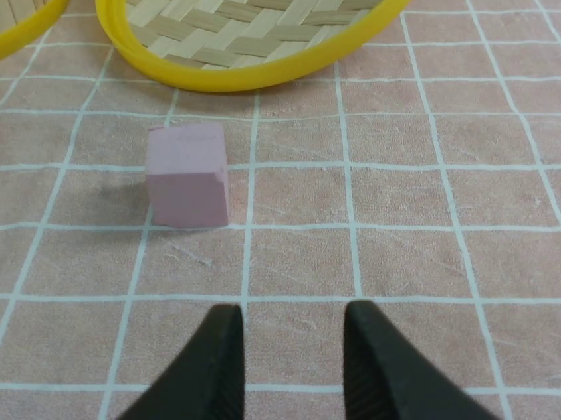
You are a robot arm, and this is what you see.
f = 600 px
**If the gripper picked up the basket located at [230, 16], would it bring it closer to the camera or farther from the camera to place it at the pink cube located at [185, 146]?
A: closer
B: farther**
A

**Is it left or right that the pink cube located at [185, 146] needs to move in order to be horizontally centred in the image?
A: right
B: left**
A

**Is the pink cube located at [185, 146] wider than a width of 2 cm?
A: Yes
B: No**
A

**To be placed on the basket located at [230, 16], does the pink cube located at [185, 146] have to go down or up in the frame?
A: down
B: up**
B

